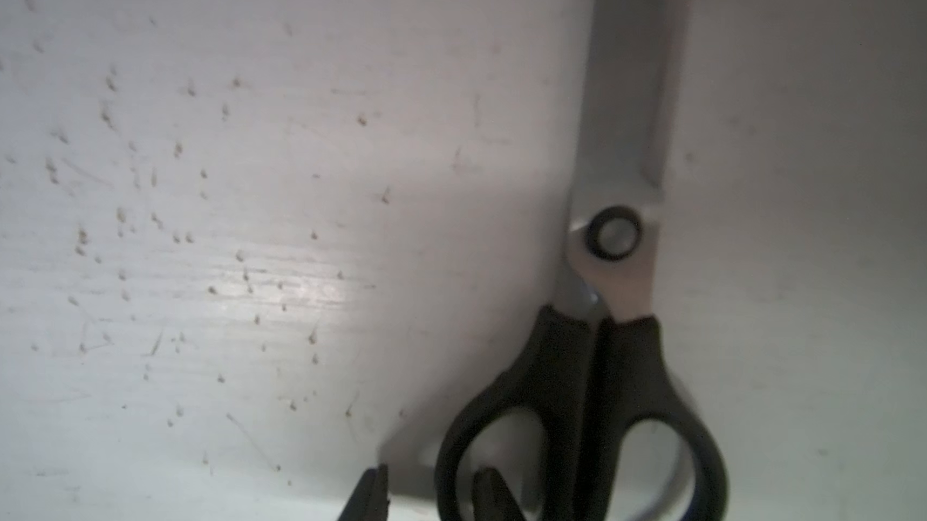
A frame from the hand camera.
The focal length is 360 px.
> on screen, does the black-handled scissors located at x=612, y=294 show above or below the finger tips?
above
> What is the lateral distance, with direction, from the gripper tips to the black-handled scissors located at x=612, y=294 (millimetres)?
right 40mm
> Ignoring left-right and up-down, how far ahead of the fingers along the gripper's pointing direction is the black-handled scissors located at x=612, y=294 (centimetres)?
0.6cm
